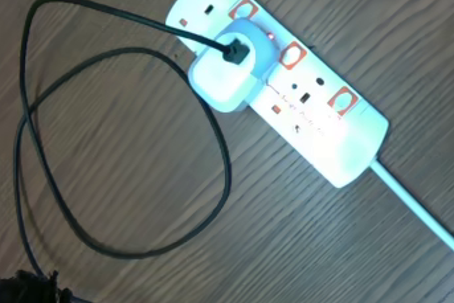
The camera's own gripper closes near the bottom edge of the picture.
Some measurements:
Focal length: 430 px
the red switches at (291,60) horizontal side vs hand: right
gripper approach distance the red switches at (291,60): 0.264m
